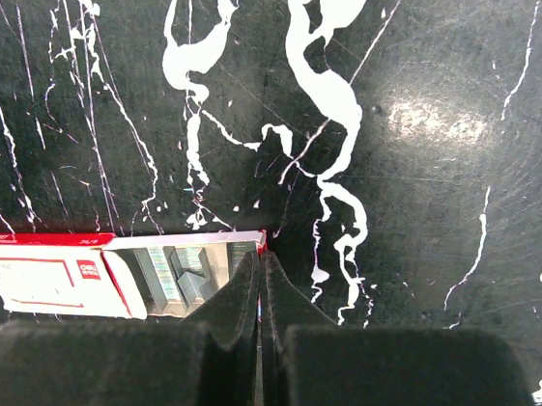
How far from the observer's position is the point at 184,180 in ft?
0.464

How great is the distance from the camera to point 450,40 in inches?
4.15

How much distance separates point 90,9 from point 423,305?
0.159m

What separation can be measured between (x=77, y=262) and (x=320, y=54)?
0.125 meters

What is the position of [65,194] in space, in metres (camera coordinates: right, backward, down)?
(-0.085, -0.154, -0.004)

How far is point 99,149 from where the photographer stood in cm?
14.1

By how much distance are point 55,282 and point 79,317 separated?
0.036 metres

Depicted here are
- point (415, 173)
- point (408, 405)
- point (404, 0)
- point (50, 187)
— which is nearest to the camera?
point (408, 405)

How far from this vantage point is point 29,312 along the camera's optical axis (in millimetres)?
195

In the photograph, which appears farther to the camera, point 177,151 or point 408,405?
point 177,151

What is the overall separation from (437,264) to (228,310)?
89 mm

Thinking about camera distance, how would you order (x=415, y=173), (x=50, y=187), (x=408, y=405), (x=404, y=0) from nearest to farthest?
(x=408, y=405) → (x=404, y=0) → (x=415, y=173) → (x=50, y=187)

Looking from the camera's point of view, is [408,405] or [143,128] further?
[143,128]

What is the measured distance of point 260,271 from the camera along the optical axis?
0.124 metres

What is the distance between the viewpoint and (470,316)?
0.150 meters

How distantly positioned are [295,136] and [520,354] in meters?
0.130

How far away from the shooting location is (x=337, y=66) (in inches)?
4.47

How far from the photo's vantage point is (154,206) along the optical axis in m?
0.150

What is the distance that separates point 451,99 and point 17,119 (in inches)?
5.96

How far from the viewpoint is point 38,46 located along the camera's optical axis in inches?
4.95

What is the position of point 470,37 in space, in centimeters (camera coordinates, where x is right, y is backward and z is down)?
(5.5, -10.4, -4.5)

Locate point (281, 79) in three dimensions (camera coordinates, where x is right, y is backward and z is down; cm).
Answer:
(0.3, -11.8, -3.8)

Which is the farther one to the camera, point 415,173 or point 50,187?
point 50,187
